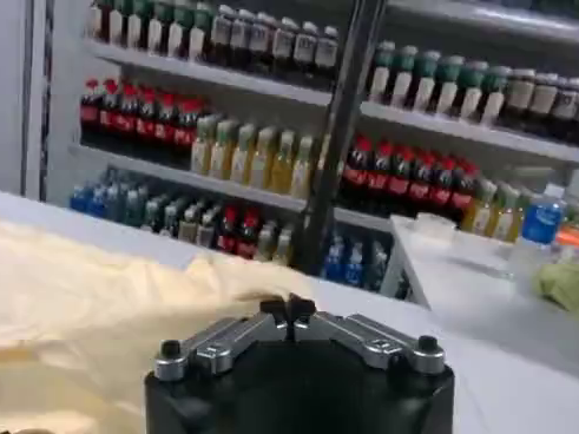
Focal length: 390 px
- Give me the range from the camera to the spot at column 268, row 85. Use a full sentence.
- Measured from the camera, the spot at column 268, row 85 is 4 feet away.
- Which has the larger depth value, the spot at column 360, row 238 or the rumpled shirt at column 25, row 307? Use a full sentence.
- Of the spot at column 360, row 238 and the rumpled shirt at column 25, row 307, the more remote from the camera is the spot at column 360, row 238.
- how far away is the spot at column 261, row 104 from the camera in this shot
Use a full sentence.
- The depth of the spot at column 261, row 104 is 5 feet.
